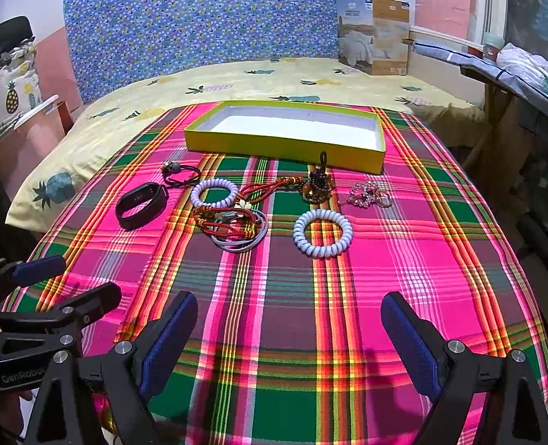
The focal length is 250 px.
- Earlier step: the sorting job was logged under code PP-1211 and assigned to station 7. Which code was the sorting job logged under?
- The sorting job was logged under code PP-1211.
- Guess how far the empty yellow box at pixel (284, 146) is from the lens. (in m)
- about 0.302 m
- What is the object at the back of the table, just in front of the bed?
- It is a shallow open box with yellow sides and a white inside.
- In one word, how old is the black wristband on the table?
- Unknown; the photo can't tell its age.
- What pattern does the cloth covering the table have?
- A bright multicolored plaid
